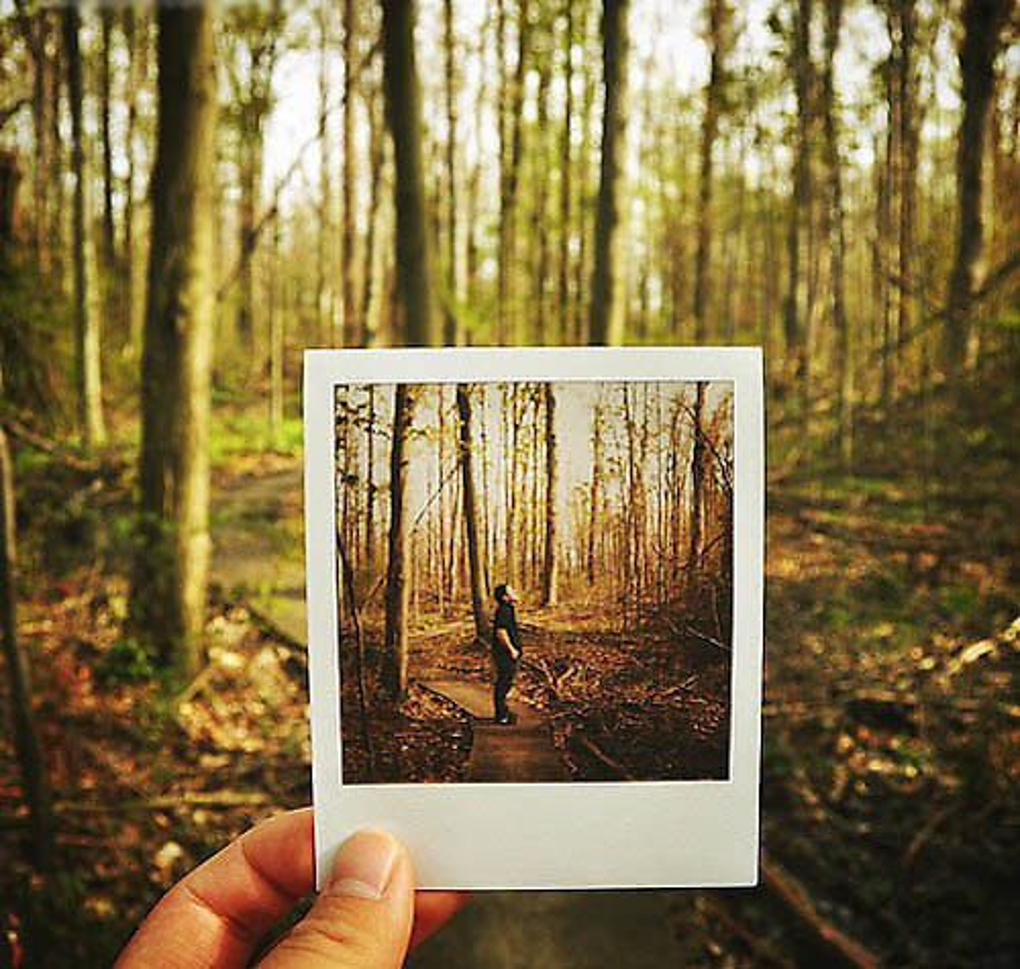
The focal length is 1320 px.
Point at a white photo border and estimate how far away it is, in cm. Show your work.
Position in the image: (545, 812)
Endpoints: (500, 351), (574, 886)
Size in pixels = sqrt((574 - 500)^2 + (886 - 351)^2) = 540 px
Physical size: about 10.5 cm
Depth = focal length * physical size / size in pixels = 1320 * 10.5 / 540 = 25.7 cm
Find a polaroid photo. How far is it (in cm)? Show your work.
Position in the image: (537, 613)
Endpoints: (500, 351), (578, 886)
Size in pixels = sqrt((578 - 500)^2 + (886 - 351)^2) = 541 px
Physical size: about 10.7 cm
Depth = focal length * physical size / size in pixels = 1320 * 10.7 / 541 = 26.1 cm
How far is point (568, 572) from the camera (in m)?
0.26
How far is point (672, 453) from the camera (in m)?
0.26
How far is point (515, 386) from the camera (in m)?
0.26
